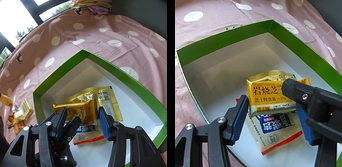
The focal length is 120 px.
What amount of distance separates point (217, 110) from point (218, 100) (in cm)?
1.7

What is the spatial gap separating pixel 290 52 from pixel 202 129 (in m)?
0.21

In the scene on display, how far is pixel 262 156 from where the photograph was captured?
14.1 centimetres

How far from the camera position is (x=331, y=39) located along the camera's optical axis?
1.402 feet

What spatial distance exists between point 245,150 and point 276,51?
21.1 centimetres

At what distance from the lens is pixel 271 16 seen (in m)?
0.38

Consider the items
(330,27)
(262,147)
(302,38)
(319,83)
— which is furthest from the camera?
(330,27)

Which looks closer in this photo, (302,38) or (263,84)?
(263,84)

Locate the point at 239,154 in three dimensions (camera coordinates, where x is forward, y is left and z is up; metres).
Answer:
(0.138, 0.029, -0.099)

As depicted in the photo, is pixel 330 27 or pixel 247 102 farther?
pixel 330 27

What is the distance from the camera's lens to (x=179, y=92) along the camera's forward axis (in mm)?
165

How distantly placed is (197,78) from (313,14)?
594mm

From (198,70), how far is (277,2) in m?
0.51

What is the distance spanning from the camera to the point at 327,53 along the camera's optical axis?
32.9 centimetres

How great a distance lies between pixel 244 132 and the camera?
0.16 meters

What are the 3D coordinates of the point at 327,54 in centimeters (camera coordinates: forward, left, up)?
(32.7, -22.9, 9.4)

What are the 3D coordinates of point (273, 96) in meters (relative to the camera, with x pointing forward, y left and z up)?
(0.119, -0.016, -0.013)

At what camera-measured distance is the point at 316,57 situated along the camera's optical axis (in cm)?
18.5

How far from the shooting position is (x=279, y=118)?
167mm

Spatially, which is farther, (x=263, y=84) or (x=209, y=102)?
(x=209, y=102)

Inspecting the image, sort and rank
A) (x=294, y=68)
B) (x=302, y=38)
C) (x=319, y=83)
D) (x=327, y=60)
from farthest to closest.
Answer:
(x=302, y=38) → (x=327, y=60) → (x=294, y=68) → (x=319, y=83)

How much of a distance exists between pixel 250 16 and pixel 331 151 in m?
0.39

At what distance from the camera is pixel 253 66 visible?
227mm
